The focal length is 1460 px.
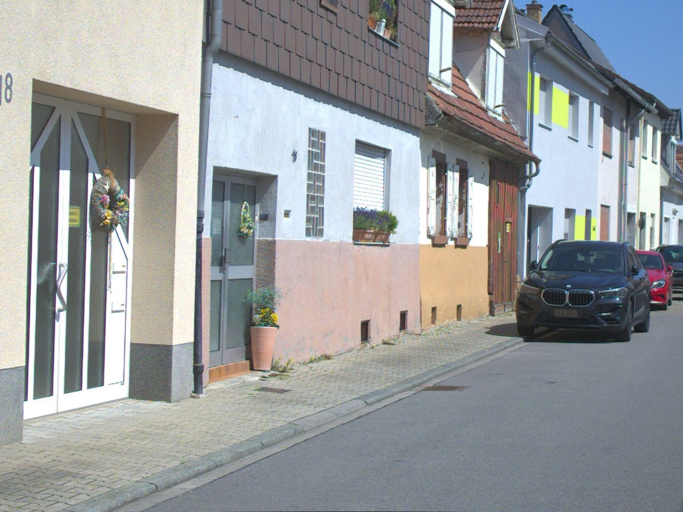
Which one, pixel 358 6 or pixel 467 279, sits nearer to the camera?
pixel 358 6

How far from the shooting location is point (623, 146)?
44.6m

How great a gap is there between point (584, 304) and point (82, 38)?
44.9 feet

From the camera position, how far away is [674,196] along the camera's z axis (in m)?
56.4

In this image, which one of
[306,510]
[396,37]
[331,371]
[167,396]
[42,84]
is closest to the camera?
[306,510]

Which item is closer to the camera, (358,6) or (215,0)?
(215,0)

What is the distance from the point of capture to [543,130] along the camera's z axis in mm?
32060

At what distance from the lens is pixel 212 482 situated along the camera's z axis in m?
9.53

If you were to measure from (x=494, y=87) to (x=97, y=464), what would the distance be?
20.8 meters

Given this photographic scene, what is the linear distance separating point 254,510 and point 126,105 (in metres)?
4.23

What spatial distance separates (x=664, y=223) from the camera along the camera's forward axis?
181 feet

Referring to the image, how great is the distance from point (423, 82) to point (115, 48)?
10648mm

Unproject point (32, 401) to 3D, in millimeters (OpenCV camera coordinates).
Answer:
(-2123, 996, 10050)

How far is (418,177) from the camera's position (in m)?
21.6

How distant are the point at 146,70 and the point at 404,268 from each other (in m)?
9.56

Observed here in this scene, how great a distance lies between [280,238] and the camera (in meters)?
15.6

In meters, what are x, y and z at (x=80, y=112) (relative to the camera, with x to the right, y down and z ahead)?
(-2.05, -1.12, 11.48)

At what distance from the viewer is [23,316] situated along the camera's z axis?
9.90 metres

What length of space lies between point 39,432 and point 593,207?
29.4 meters

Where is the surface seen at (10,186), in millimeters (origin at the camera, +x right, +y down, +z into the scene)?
(-2185, -455, 9657)

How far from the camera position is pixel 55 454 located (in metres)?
9.77

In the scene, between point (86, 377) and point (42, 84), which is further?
point (86, 377)

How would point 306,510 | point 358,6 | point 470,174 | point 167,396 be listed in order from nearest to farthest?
point 306,510
point 167,396
point 358,6
point 470,174
